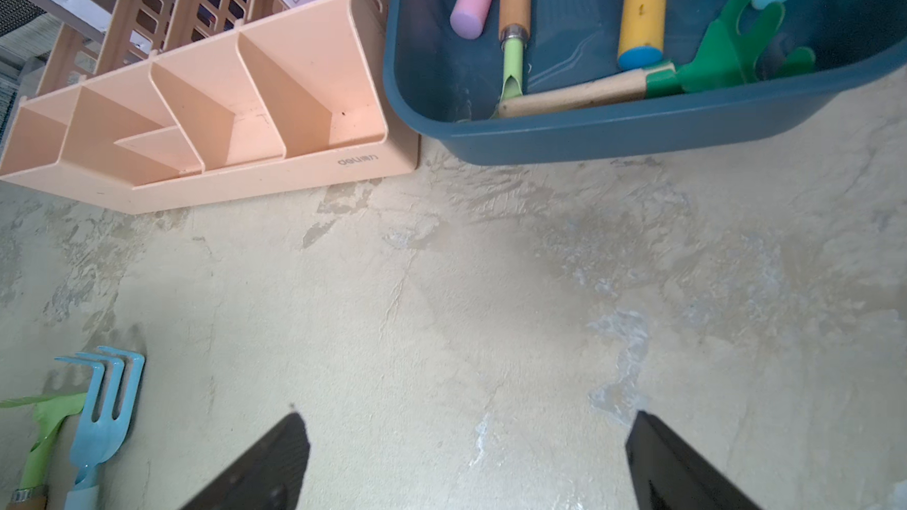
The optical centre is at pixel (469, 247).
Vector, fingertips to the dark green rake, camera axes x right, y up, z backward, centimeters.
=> 15.7, 15.7, -11.4
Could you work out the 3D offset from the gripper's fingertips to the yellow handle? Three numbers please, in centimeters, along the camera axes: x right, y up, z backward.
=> 10.4, 18.7, -11.4
